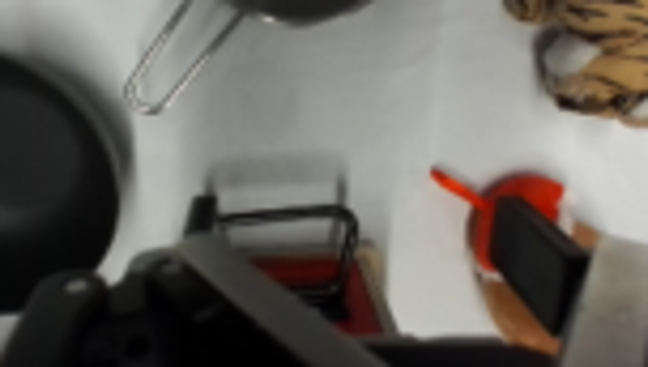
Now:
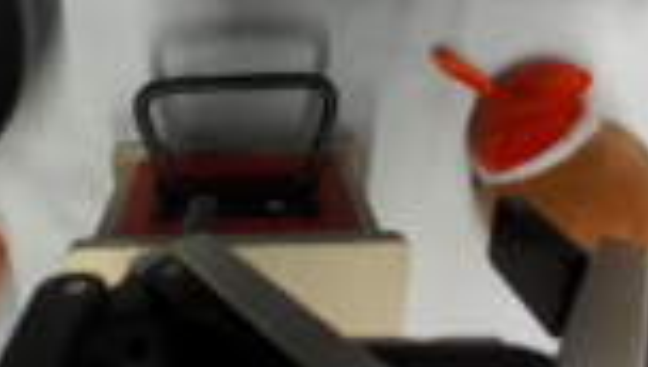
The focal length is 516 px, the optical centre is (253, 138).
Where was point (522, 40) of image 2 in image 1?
[504, 159]
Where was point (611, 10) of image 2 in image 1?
[575, 133]
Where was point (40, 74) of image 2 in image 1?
[117, 205]
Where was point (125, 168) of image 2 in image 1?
hidden
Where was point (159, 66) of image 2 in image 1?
[212, 194]
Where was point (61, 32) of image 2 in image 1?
[134, 172]
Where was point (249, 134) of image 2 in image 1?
[285, 243]
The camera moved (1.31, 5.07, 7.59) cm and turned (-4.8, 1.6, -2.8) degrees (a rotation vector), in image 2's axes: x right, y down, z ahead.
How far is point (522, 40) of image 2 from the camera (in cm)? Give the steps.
Match in image 1: (504, 159)
Lens distortion: small
Without the rotation = (504, 159) rotated by (4.8, -1.6, 2.8) degrees = (486, 127)
Disparity in y = 127 − 40 = 87 px
Pixels from centre = 127 − 138 = -11 px
Depth = (focal length × move down − pixels from centre × move ahead) / disparity = (516 × 5.07 − (-11) × 7.59) / 87 = (2616.12 − (-83.49)) / 87 = 2699.61 / 87 = 31.0 cm
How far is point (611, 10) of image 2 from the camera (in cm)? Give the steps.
Match in image 1: (575, 133)
Lens distortion: small
Without the rotation = (575, 133) rotated by (4.8, -1.6, 2.8) degrees = (557, 105)
Disparity in y = 105 − 10 = 95 px
Pixels from centre = 105 − 138 = -33 px
Depth = (focal length × move down − pixels from centre × move ahead) / disparity = (516 × 5.07 − (-33) × 7.59) / 95 = (2616.12 − (-250.47)) / 95 = 2866.59 / 95 = 30.2 cm
